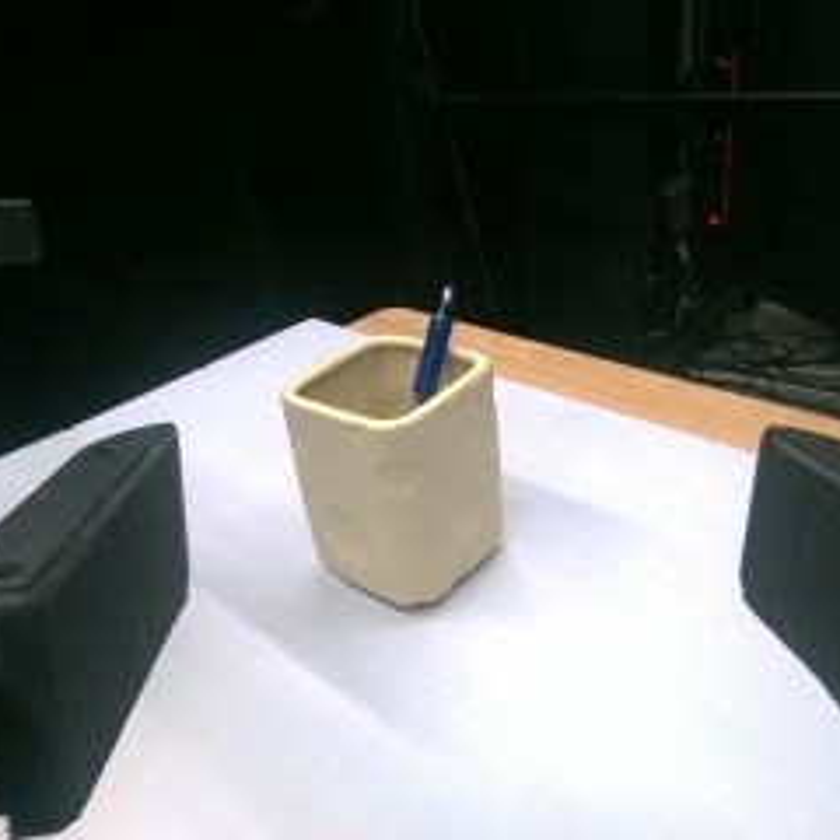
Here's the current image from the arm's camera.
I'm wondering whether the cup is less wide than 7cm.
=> no
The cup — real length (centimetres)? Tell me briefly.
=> I'd say 13.6cm.
